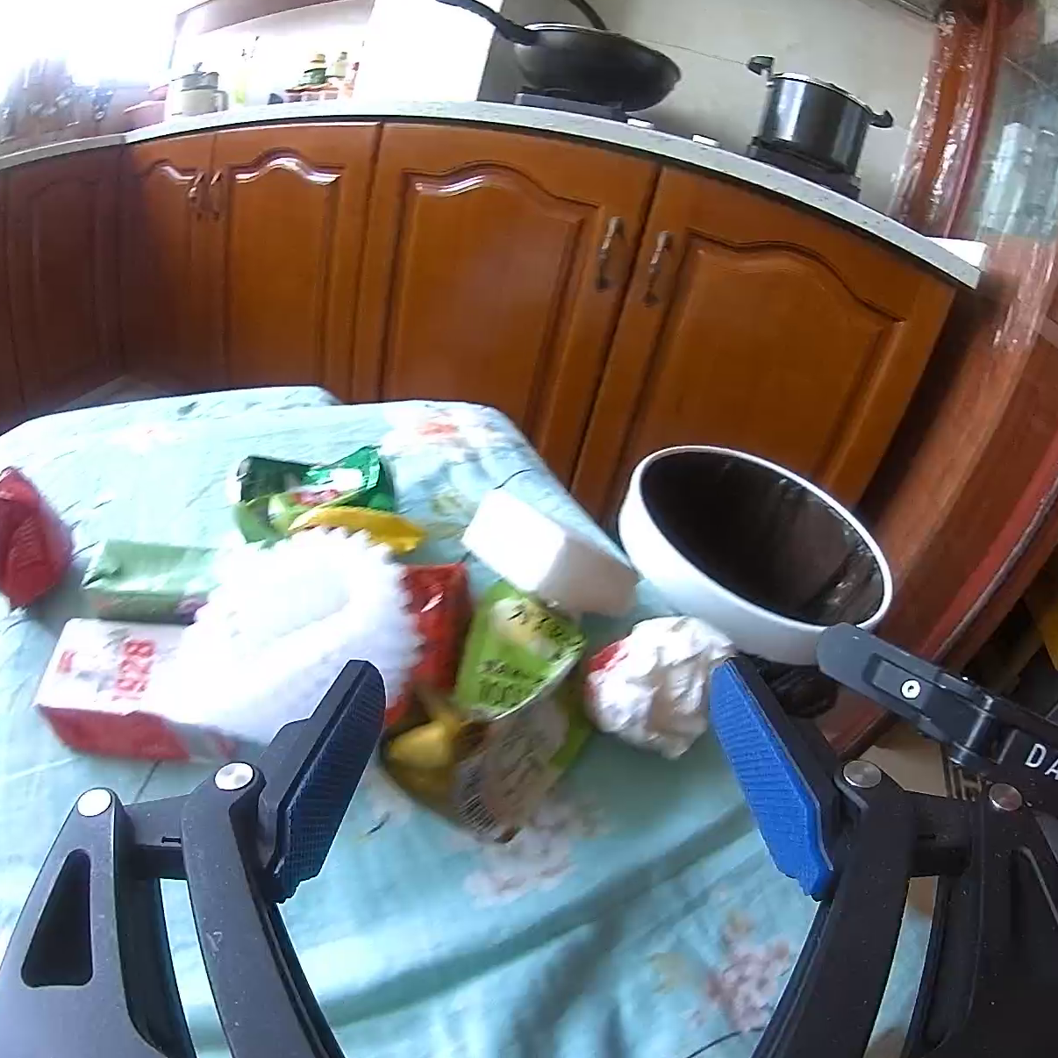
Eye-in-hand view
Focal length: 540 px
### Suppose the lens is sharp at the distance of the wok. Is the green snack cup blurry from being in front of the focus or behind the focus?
In front of the focus.

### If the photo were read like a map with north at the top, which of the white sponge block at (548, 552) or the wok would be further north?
The wok.

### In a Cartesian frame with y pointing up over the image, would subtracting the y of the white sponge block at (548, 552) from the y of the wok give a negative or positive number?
Positive.

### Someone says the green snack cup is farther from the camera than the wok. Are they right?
No.

